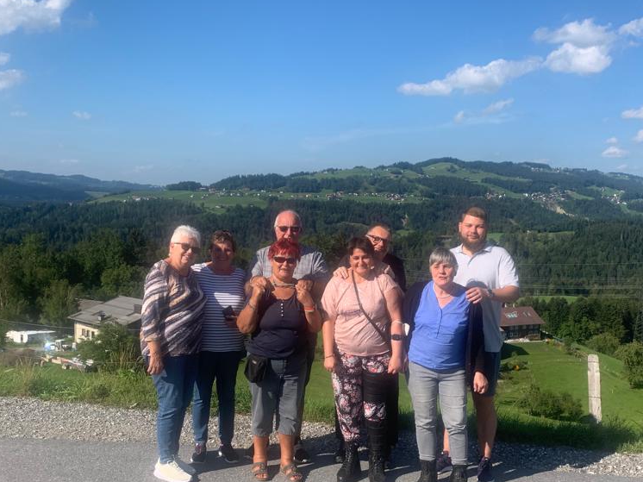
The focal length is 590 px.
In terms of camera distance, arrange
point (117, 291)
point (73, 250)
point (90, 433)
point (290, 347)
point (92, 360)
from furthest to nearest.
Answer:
point (73, 250) > point (117, 291) > point (92, 360) > point (90, 433) > point (290, 347)

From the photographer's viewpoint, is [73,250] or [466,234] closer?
[466,234]

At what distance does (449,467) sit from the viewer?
14.3ft

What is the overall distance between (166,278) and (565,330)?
182 ft

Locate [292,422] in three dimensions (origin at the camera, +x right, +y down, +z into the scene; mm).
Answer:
(-210, 1323, 4256)

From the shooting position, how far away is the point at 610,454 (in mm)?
4615

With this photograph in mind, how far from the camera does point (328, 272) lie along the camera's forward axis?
14.8 ft

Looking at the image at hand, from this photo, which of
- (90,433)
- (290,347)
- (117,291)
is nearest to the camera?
(290,347)

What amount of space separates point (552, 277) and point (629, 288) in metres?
7.36

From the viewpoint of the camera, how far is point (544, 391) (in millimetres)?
21497

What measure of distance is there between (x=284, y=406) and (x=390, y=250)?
1.56 metres

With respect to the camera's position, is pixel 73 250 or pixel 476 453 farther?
pixel 73 250

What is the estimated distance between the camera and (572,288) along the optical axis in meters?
60.5

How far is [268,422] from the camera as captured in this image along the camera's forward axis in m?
4.30

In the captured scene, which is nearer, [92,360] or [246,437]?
[246,437]

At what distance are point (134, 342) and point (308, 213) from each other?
51273 mm

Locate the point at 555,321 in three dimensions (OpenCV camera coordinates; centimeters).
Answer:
(2170, 745, 5455)

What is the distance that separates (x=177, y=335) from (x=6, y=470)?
156 cm

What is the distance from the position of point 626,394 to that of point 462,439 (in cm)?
2978

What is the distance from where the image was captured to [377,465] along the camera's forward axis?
4079 millimetres

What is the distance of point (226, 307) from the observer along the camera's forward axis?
443cm

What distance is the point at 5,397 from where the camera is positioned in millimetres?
6191

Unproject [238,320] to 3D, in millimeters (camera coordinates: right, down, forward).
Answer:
(-598, 572, 4248)
